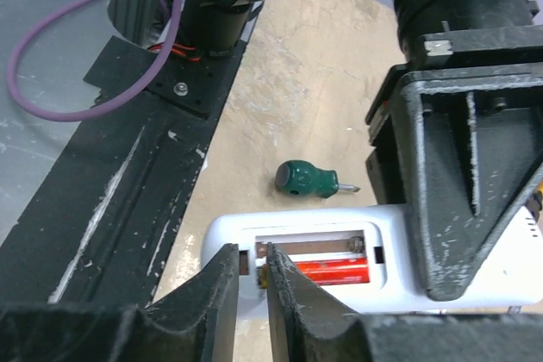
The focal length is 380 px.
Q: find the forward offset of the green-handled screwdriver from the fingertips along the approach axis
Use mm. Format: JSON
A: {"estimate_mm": 153}
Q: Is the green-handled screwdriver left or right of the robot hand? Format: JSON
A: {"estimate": "right"}
